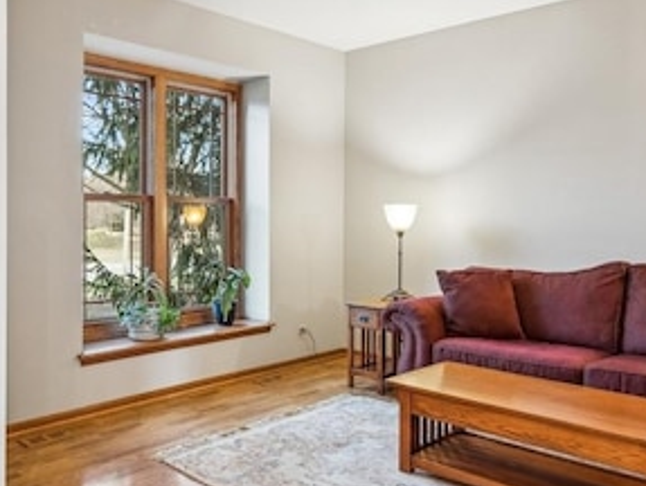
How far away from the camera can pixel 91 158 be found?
4.21 metres

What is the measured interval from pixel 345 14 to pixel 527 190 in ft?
6.04

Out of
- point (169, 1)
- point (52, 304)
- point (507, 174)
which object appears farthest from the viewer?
point (507, 174)

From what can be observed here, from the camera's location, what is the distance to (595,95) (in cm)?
469

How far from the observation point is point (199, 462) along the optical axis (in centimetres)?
318

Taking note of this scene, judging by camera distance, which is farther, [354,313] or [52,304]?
[354,313]

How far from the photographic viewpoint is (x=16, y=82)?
3.41 m

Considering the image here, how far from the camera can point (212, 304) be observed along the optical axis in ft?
16.6

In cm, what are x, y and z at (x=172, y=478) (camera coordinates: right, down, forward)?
(-74, 114, 299)

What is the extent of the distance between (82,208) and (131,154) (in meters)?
0.80

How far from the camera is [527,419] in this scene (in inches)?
112

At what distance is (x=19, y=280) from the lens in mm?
3453

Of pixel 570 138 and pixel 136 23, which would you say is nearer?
pixel 136 23

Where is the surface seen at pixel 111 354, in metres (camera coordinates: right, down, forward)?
(-1.39, 0.72, 3.95)

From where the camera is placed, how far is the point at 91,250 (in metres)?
4.22

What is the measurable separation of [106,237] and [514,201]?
298cm

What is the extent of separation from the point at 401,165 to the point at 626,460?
3.29m

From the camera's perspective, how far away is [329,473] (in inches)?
124

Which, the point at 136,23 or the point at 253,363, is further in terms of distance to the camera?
the point at 253,363

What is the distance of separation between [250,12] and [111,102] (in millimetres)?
1225

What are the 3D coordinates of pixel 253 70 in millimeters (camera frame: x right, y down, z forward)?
(-578, -1344, 4967)

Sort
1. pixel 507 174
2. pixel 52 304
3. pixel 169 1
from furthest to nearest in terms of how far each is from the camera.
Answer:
pixel 507 174 > pixel 169 1 > pixel 52 304

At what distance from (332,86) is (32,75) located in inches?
113
